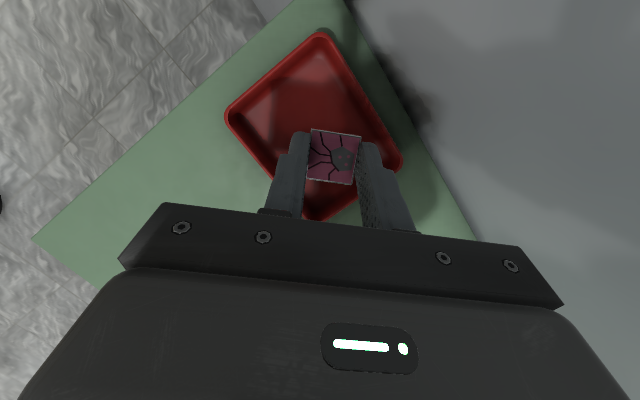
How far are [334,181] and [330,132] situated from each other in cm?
3.1

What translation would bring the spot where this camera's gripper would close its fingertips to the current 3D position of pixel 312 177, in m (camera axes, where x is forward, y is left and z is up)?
(0.001, 0.013, -0.017)

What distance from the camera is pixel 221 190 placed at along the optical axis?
0.669ft

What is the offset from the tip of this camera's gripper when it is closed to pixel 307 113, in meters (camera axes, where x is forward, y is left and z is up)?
(0.032, 0.018, 0.036)

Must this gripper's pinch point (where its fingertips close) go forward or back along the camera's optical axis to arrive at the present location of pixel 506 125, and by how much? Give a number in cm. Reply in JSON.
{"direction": "back", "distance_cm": 4.2}

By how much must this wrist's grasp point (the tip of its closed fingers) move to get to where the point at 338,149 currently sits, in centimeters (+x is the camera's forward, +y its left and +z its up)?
(-0.4, -0.3, 0.0)

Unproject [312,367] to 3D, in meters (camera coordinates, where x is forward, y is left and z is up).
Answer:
(0.040, 0.001, -0.029)

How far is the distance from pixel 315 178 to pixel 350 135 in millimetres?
35

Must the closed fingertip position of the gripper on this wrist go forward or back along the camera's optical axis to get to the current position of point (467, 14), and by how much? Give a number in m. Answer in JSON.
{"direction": "back", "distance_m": 0.060}

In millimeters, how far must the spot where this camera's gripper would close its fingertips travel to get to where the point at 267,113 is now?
69

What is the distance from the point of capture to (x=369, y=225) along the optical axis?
4.16 inches

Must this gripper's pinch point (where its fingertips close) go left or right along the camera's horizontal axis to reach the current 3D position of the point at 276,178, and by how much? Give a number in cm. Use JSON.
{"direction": "left", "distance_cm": 2.8}

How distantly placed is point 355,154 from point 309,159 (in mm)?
29

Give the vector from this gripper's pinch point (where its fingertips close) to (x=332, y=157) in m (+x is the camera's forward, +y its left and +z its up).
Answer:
(-0.003, 0.001, -0.005)

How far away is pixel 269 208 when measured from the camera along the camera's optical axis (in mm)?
82

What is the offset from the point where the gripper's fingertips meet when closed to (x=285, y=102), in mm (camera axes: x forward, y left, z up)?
(29, 35, 44)

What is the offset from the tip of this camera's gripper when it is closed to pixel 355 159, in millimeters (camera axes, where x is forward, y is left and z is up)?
(-2, -14, -6)

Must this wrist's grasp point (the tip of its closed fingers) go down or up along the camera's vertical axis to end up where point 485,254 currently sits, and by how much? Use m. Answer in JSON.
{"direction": "down", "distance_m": 0.048}

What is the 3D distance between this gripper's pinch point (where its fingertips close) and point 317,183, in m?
0.06

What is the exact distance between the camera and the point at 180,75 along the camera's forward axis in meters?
0.87
